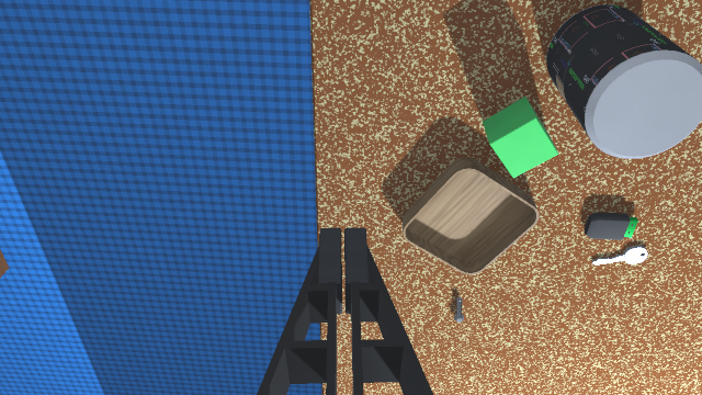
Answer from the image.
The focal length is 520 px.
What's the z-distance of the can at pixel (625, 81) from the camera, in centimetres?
31.6 centimetres
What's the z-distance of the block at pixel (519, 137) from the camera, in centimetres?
41.8 centimetres
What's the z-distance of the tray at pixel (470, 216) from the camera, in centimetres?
51.2 centimetres
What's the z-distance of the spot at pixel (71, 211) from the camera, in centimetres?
150.6 centimetres
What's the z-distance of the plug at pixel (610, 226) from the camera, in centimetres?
49.8 centimetres
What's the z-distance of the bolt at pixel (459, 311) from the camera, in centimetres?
58.2 centimetres
